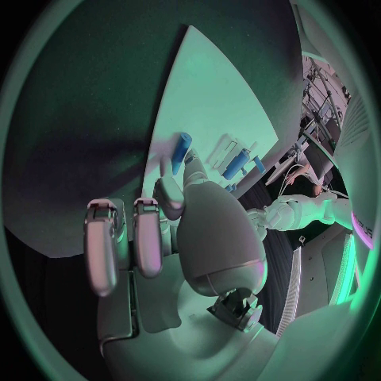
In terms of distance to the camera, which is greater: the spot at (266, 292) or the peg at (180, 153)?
The spot at (266, 292).

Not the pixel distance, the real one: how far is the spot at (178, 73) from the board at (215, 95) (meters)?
0.047 m.

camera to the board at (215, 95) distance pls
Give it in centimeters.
9.5 cm.

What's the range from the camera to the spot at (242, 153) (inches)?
6.6 in.

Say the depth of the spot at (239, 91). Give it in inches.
3.9 in.

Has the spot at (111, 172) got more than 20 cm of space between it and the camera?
No.

